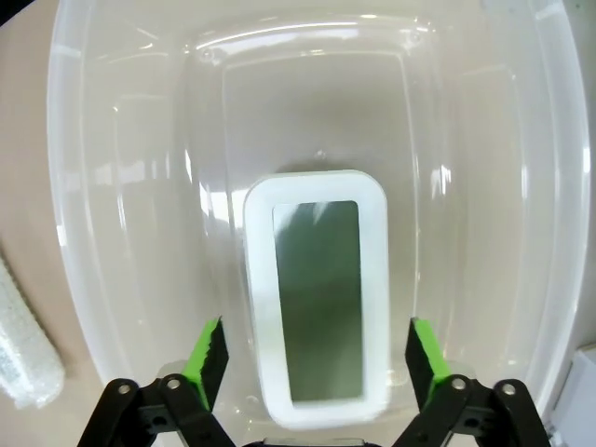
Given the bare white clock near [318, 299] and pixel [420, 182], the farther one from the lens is pixel [420, 182].
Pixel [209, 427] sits 7.4 cm from the camera.
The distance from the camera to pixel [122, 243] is 22.2 cm.
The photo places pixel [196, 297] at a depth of 22.6 cm.
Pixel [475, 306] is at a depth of 20.9 cm.
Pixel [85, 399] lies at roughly 26.5 cm from the camera.
